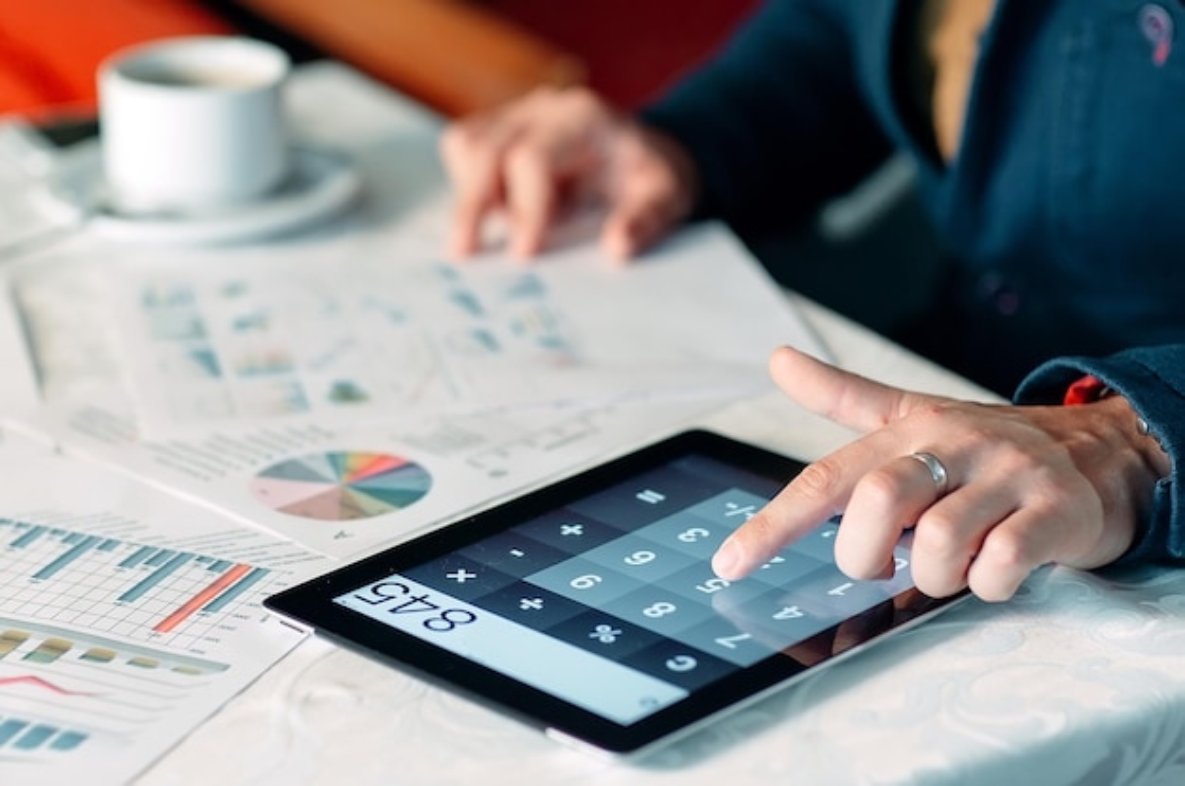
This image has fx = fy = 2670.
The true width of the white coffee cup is 0.10 m.
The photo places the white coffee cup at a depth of 1.40 m.
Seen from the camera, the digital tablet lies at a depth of 1.00 m.
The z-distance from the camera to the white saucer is 1.40 m.
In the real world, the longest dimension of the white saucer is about 0.16 m.
